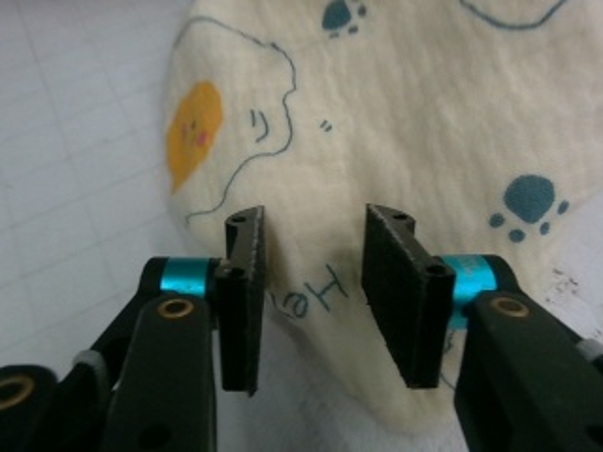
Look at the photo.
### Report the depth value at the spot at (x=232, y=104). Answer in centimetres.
Around 13.4 centimetres.

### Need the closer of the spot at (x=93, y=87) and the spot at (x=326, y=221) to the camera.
The spot at (x=326, y=221).

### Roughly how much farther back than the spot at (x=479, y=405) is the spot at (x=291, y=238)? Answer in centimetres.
Around 4.3 centimetres.

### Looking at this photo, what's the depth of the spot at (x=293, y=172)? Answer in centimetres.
Around 12.3 centimetres.

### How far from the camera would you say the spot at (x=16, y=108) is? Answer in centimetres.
Around 15.1 centimetres.

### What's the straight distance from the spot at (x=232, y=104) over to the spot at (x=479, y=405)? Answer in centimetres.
Around 10.9 centimetres.

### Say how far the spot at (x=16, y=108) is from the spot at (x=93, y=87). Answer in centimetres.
Around 3.0 centimetres.

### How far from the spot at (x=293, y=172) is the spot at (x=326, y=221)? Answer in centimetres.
Around 2.0 centimetres.

